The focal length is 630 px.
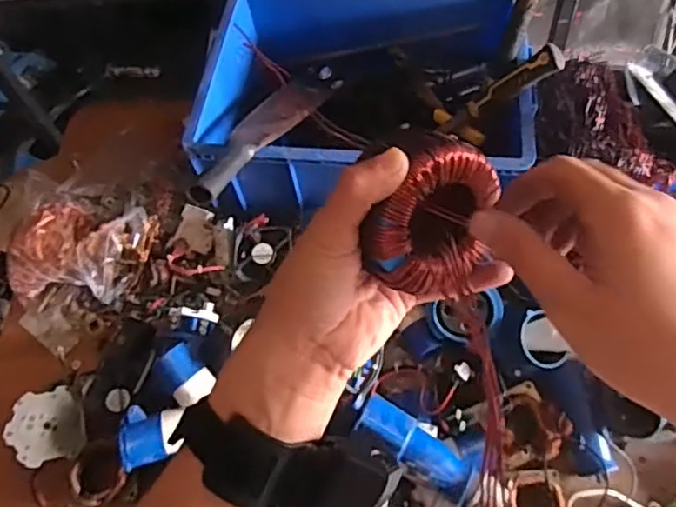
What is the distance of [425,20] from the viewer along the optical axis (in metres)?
1.042

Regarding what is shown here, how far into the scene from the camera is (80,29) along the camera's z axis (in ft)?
6.185

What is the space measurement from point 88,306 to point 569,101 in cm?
75.6

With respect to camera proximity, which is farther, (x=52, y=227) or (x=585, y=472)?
(x=52, y=227)

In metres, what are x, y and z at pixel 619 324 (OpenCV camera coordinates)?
(0.113, 0.027, 0.251)

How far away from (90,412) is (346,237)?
0.659 m

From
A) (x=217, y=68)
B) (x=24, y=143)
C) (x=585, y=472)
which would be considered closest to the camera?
(x=585, y=472)

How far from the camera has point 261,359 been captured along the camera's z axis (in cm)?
31.9

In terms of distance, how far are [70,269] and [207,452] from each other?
2.295ft

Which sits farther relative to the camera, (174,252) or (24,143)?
(24,143)

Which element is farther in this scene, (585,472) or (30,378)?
(30,378)

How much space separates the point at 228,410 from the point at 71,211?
2.472 ft

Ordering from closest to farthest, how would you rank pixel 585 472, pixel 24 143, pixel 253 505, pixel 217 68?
pixel 253 505, pixel 585 472, pixel 217 68, pixel 24 143

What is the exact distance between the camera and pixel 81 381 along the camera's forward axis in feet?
2.783

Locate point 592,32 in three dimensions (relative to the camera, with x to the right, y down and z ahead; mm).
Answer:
(609, -528, 1397)

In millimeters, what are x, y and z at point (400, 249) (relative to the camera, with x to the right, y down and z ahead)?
(32, -4, 313)

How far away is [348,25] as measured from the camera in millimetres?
1059

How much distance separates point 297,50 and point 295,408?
86.7 centimetres

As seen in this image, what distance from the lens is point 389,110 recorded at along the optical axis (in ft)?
3.296

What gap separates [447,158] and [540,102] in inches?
23.61

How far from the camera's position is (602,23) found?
1.377m

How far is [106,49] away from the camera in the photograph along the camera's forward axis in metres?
1.988

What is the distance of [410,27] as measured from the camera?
41.21 inches
